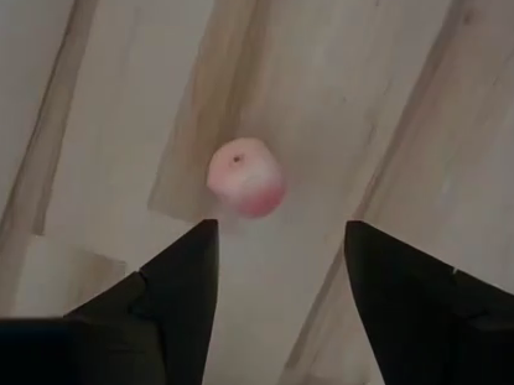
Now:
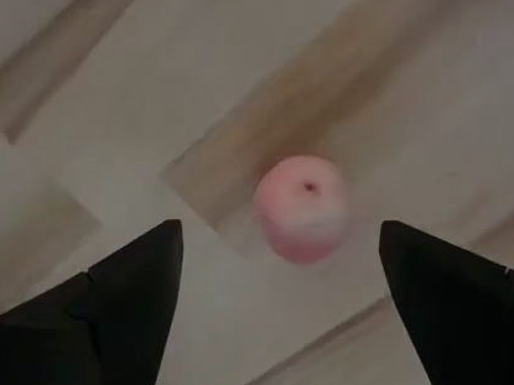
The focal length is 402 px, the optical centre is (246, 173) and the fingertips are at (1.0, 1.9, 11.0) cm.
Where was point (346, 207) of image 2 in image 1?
[273, 161]
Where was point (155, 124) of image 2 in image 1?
[127, 173]
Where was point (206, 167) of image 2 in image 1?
[175, 185]
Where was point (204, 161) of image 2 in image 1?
[172, 181]
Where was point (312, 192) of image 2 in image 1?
[240, 160]
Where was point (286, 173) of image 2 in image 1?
[222, 158]
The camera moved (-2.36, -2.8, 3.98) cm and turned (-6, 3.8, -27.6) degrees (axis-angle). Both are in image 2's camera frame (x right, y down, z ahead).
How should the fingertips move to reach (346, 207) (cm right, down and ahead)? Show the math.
Match in image 1: (273, 161)
Lens distortion: small
With the camera's turn undone = (273, 161) rotated by (6, -3.8, 27.6) degrees = (260, 128)
Disparity in x = 260 - 346 = -86 px
Pixels from centre = 260 - 246 = 14 px
Depth = (focal length × move right - pixels from centre × move ahead) / disparity = (402 × (-2.36) - 14 × 3.98) / (-86) = (-948.72 - 55.72) / (-86) = -1004.44 / (-86) = 11.7 cm
Right of the camera = (x - centre x) × depth / focal length = (346 - 246) × 11.7 / 402 = 2.9 cm
Down from the camera = (y - centre y) × depth / focal length = (207 - 173) × 11.7 / 402 = 1.0 cm
From the fingertips = (right, down, depth) - fingertips = (2.9, 1.0, 11.7) - (1.0, 1.9, 11.0) = (1.9, -0.9, 0.7) cm
Is that point where the fingertips would close? maybe
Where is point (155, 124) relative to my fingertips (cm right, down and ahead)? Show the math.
Match in image 1: (127, 173)
Lens distortion: small
With the camera's turn undone = (127, 173) rotated by (6, -3.8, 27.6) degrees = (121, 68)
Disparity in y = 68 - 124 = -56 px
Pixels from centre = 68 - 173 = -105 px
Depth = (focal length × move down - pixels from centre × move ahead) / disparity = (402 × (-2.8) - (-105) × 3.98) / (-56) = (-1125.6 - (-417.9)) / (-56) = -707.7 / (-56) = 12.6 cm
Right of the camera = (x - centre x) × depth / focal length = (155 - 246) × 12.6 / 402 = -2.9 cm
Down from the camera = (y - centre y) × depth / focal length = (124 - 173) × 12.6 / 402 = -1.5 cm
From the fingertips = (right, down, depth) - fingertips = (-2.9, -1.5, 12.6) - (1.0, 1.9, 11.0) = (-3.9, -3.4, 1.6) cm
Is that point where the fingertips would close? no
